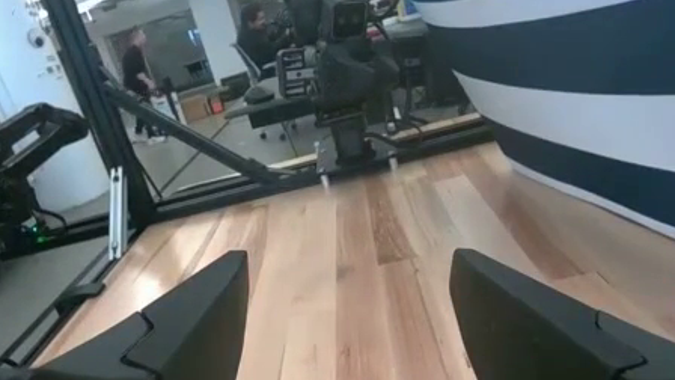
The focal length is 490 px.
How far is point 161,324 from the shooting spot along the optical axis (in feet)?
0.22

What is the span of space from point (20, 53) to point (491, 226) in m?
3.89

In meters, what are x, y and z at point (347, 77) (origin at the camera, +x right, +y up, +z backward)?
(0.010, 0.133, -0.579)

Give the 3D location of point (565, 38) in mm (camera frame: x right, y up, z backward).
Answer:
(159, 106, -349)

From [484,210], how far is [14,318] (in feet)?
1.99

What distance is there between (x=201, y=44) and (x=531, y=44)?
491.3 cm

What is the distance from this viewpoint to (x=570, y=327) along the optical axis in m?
0.07

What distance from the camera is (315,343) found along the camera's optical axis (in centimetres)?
40.8

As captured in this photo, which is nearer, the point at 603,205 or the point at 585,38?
the point at 585,38

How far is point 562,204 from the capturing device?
0.52 m

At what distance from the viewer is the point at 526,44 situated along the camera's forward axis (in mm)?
392

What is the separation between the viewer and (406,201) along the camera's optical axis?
0.63m

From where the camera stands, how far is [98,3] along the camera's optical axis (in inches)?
175.66

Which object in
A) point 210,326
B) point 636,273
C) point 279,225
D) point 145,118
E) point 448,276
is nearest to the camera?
point 210,326

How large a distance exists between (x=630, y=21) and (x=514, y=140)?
10.24 inches

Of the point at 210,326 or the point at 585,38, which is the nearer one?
the point at 210,326

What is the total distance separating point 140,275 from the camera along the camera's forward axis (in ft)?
2.04

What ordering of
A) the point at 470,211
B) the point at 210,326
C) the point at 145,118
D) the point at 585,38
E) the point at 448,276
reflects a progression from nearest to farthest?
the point at 210,326 → the point at 585,38 → the point at 448,276 → the point at 470,211 → the point at 145,118

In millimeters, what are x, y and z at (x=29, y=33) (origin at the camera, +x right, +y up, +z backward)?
(-2245, 1136, -3358)

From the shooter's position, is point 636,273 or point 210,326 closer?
point 210,326

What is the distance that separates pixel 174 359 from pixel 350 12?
54.4 centimetres

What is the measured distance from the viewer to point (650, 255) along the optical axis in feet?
1.35

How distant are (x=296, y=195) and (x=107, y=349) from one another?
0.70m
